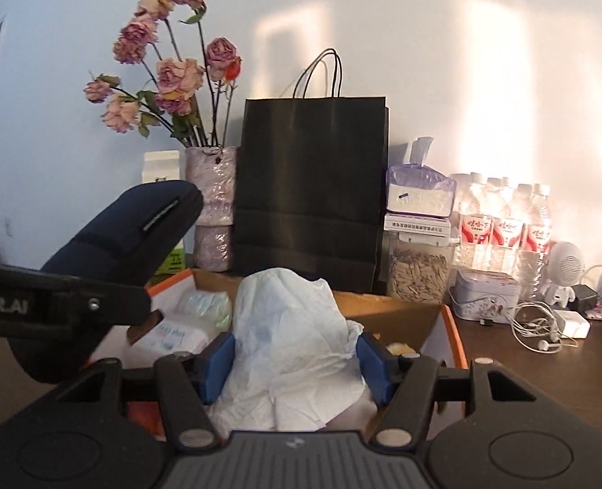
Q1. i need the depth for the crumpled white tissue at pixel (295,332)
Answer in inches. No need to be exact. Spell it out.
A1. Five inches

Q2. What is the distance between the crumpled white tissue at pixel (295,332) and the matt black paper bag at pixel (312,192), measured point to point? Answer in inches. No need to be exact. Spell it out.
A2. Seventeen inches

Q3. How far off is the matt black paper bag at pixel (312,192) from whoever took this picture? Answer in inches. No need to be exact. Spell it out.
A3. Twenty-one inches

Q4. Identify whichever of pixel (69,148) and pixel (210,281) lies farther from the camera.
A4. Pixel (69,148)

